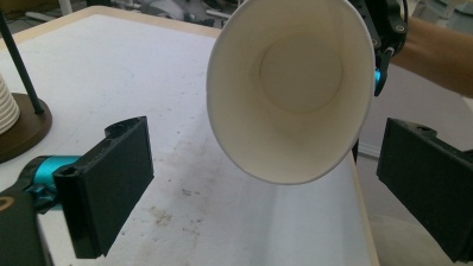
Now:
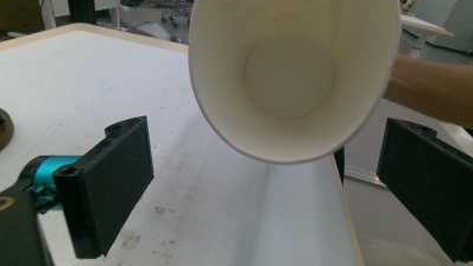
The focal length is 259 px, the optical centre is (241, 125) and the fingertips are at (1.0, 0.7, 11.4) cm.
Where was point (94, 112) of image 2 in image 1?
[120, 99]
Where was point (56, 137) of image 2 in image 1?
[89, 124]
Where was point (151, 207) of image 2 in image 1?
[179, 189]
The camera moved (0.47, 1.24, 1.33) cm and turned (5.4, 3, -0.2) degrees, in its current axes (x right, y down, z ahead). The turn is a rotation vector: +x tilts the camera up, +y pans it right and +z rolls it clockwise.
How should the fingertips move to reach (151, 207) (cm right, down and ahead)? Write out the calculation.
Same point in image 1: (179, 189)
Lens distortion: small
Without the rotation = (179, 189) rotated by (-5.4, -3, 0.2) degrees = (162, 216)
Shift in x = 162 - 151 = 11 px
Pixels from centre = 162 - 241 = -79 px
Depth = (focal length * move right - pixels from centre * move ahead) / shift = (259 * 0.47 - (-79) * 1.33) / 11 = (121.73 - (-105.07)) / 11 = 226.8 / 11 = 20.6 cm
Right of the camera = (x - centre x) * depth / focal length = (151 - 241) * 20.6 / 259 = -7.2 cm
Down from the camera = (y - centre y) * depth / focal length = (207 - 125) * 20.6 / 259 = 6.5 cm
Offset = (right, down, depth) - fingertips = (-7.2, 6.5, 20.6) - (1.0, 0.7, 11.4) = (-8.2, 5.8, 9.2) cm
If I closed now, would that point be between the fingertips? no
